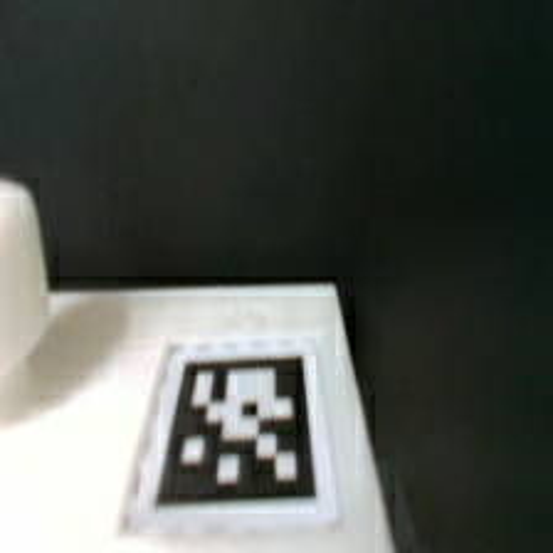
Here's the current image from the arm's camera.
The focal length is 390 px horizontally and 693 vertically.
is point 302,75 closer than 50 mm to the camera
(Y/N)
N
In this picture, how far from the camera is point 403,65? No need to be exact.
92 mm
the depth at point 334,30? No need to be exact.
90 mm
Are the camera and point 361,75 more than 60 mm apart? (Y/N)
Y
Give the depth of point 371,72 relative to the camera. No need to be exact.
92 mm
